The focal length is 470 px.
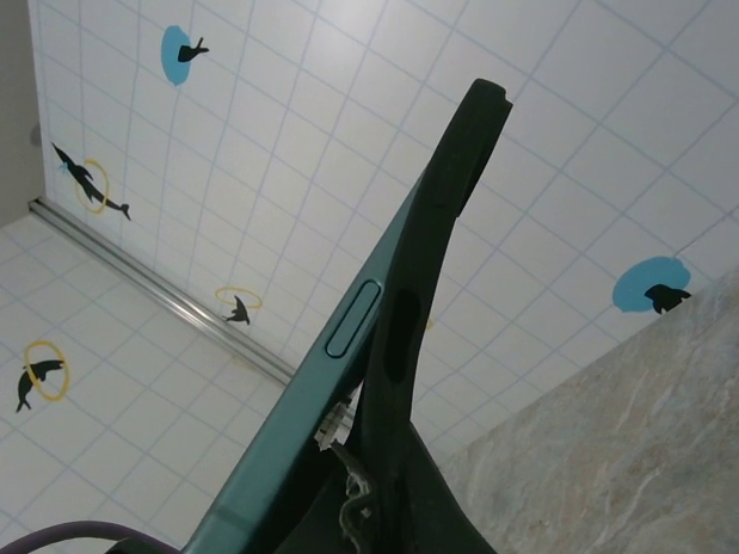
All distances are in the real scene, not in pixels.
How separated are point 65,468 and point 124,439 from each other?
0.09 metres

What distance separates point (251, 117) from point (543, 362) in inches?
20.68

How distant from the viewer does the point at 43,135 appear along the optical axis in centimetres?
83.0

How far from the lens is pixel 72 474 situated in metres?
0.69

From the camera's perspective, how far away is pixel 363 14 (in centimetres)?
49.2

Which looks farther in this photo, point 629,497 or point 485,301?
point 485,301

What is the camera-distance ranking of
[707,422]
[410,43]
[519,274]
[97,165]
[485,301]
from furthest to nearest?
[97,165] → [485,301] → [519,274] → [410,43] → [707,422]

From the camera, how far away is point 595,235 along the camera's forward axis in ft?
1.71

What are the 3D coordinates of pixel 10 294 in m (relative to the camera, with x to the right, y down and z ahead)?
(-0.628, 0.030, 0.814)

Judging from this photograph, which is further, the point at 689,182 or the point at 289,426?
the point at 689,182

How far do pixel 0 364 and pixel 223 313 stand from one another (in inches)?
13.98

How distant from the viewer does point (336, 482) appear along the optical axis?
6.8 centimetres

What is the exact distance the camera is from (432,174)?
0.10m

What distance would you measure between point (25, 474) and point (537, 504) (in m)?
0.70

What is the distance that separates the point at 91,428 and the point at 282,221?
17.74 inches

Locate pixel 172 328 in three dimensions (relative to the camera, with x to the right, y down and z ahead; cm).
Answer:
(-37.8, 10.0, 89.8)

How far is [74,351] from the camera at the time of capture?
2.626 ft

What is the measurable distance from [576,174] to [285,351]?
61.0 centimetres

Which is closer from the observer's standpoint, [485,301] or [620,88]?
[620,88]

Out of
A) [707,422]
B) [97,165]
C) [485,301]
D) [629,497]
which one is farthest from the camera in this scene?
[97,165]

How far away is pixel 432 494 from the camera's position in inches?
2.52

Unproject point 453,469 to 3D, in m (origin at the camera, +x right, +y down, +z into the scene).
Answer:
(0.145, 0.334, 0.807)

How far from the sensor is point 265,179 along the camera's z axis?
677 millimetres
